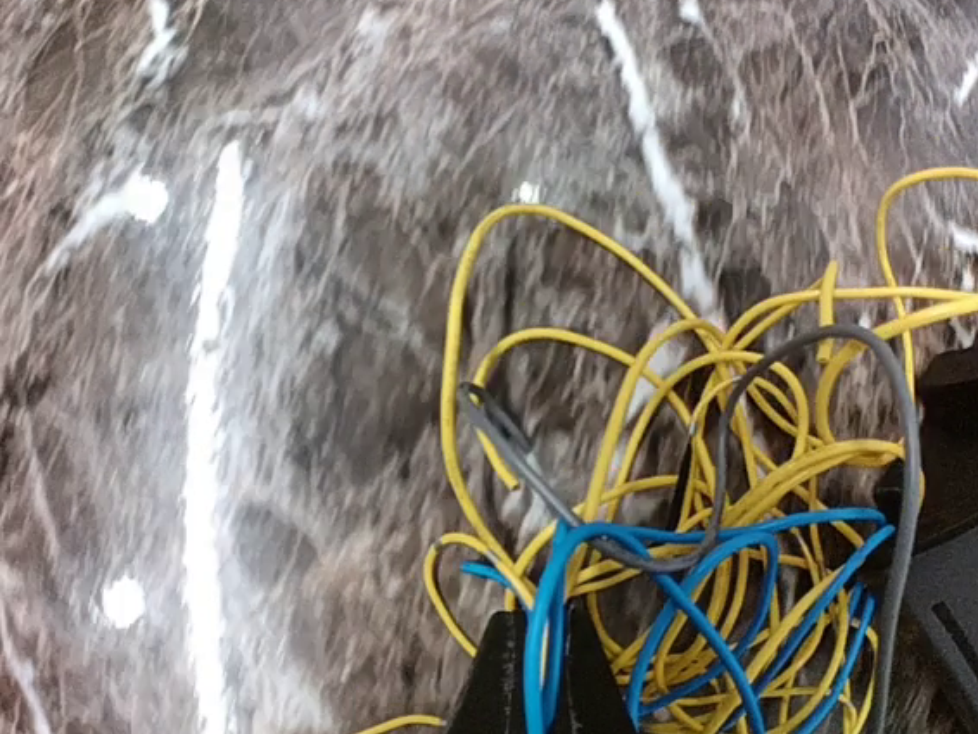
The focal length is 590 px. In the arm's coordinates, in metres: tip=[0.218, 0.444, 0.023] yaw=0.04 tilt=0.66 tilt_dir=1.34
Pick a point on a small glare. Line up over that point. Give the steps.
Small glare: pixel (125, 596)
Spot straight below the gripper: (528, 619)
Offset right in the picture: about -0.081 m
Offset up in the picture: about -0.001 m
Picture right, in the arm's axes = (cos(yaw), sin(yaw)) = (cos(0.04), sin(0.04)) = (0.999, 0.040)
Picture up, in the arm's axes = (-sin(yaw), cos(yaw)) = (-0.040, 0.999)
Move = offset right * picture right + offset up * picture up = -0.081 * (0.999, 0.040) + (-0.001) * (-0.040, 0.999) = (-0.081, -0.004) m
Goal = tip + move = (0.218, 0.444) + (-0.081, -0.004) = (0.137, 0.440) m
Distance to move = sqrt((-0.081)^2 + (-0.004)^2) = 0.081 m
Lined up before moving (within 0.02 m)? 0.081 >= 0.02, so no
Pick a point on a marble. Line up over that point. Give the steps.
Marble: pixel (266, 121)
Spot straight below the gripper: (528, 619)
Offset right in the picture: about -0.056 m
Offset up in the picture: about 0.099 m
Picture right, in the arm's axes = (cos(yaw), sin(yaw)) = (cos(0.04), sin(0.04)) = (0.999, 0.040)
Picture up, in the arm's axes = (-sin(yaw), cos(yaw)) = (-0.040, 0.999)
Move = offset right * picture right + offset up * picture up = -0.056 * (0.999, 0.040) + 0.099 * (-0.040, 0.999) = (-0.060, 0.097) m
Goal = tip + move = (0.218, 0.444) + (-0.060, 0.097) = (0.158, 0.541) m
Distance to move = sqrt((-0.060)^2 + 0.097^2) = 0.114 m
Lined up before moving (within 0.02 m)? 0.114 >= 0.02, so no
